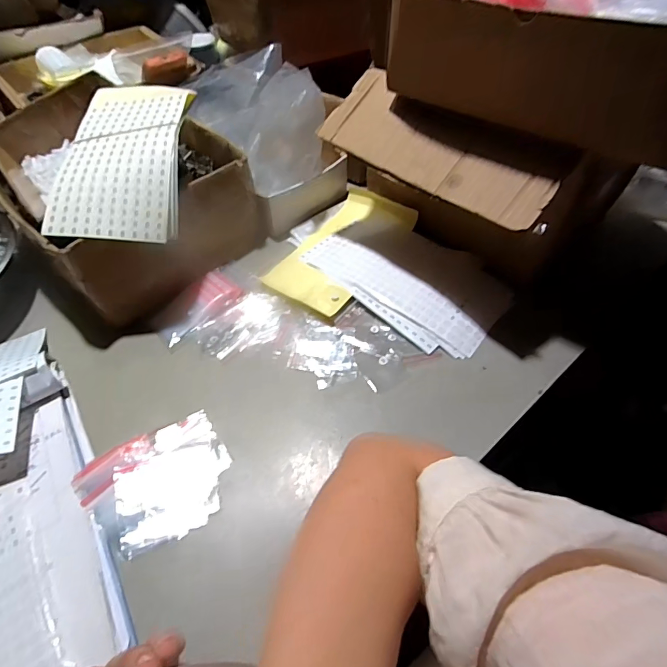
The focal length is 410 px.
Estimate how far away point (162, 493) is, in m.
0.391
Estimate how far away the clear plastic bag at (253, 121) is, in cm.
61.0
